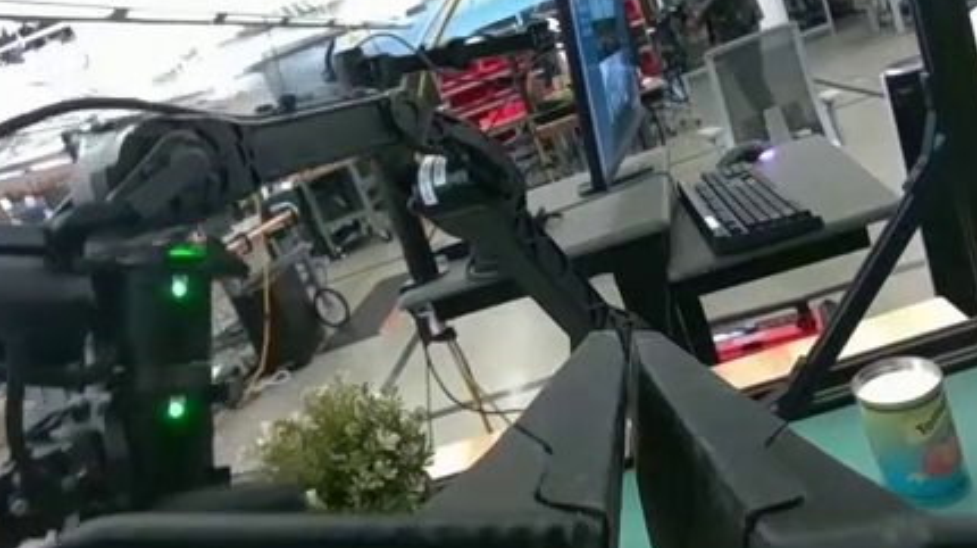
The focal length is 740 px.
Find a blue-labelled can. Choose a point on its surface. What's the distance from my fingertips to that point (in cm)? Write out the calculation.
Where the fingertips would meet: at (626, 363), depth ≈ 11.0 cm
Blue-labelled can: at (898, 385), depth ≈ 57.8 cm
Ahead = object depth - fingertip depth = 57.8 - 11.0 = 46.8 cm
Right of the fingertips ≈ 25.8 cm
Down from the fingertips ≈ 10.0 cm
Distance = sqrt(ahead^2 + right^2 + down^2) = sqrt(46.8^2 + 25.8^2 + 10.0^2) = 54.4 cm
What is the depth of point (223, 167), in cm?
38.2
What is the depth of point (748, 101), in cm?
360.3
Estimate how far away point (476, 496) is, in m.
0.061
